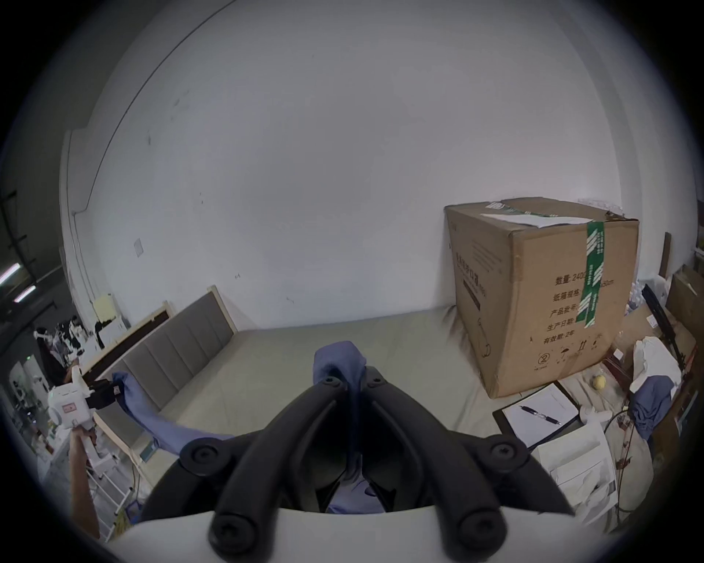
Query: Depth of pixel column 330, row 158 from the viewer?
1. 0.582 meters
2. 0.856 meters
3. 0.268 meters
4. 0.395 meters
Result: 2
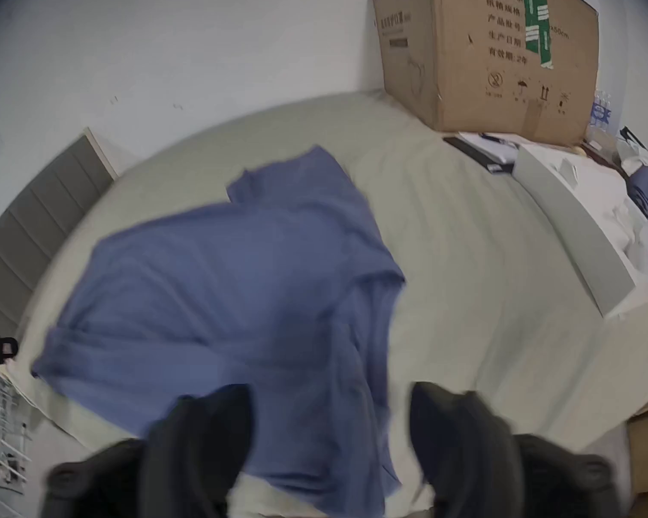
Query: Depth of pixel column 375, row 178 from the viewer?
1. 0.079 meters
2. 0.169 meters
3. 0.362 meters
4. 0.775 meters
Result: 3
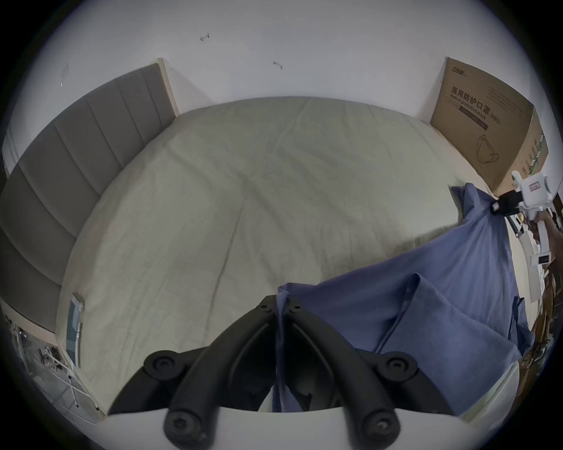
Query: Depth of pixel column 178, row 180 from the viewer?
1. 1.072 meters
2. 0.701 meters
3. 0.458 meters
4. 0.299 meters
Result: 4
